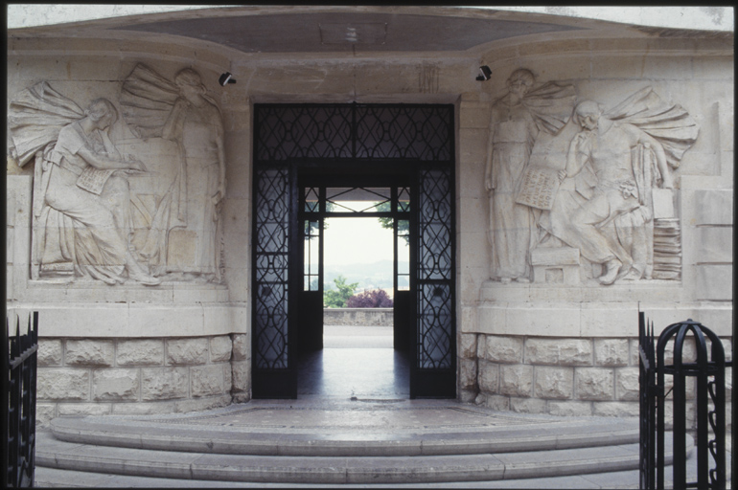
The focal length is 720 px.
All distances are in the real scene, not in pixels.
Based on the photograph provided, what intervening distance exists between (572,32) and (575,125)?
1041mm

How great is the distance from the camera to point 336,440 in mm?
6566

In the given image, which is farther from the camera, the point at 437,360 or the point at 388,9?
the point at 437,360

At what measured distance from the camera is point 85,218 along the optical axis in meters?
8.11

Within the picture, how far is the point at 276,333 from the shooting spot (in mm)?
9336

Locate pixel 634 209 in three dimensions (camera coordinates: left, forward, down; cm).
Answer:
(-297, 812, -40)

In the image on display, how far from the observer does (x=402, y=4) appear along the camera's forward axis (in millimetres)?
6852

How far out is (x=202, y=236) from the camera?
848 centimetres

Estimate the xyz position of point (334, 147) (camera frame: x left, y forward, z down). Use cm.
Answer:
(47, 1009, -136)

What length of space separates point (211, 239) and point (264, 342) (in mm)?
1592

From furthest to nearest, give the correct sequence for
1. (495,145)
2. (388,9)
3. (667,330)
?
(495,145)
(388,9)
(667,330)

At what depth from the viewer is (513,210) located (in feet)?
27.8

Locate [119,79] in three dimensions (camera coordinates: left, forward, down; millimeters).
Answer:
(2867, 8312, -1898)

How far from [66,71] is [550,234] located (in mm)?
5857

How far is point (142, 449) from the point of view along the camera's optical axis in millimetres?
6734

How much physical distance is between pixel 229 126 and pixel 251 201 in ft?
3.19

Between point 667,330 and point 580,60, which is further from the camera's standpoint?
point 580,60

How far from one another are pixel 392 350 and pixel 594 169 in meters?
7.55

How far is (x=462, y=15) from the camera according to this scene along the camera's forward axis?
729cm

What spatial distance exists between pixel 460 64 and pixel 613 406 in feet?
14.5

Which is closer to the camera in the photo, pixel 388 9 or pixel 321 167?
pixel 388 9

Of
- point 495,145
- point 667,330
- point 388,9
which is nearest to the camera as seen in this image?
point 667,330

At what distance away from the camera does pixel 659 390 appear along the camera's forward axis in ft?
13.7
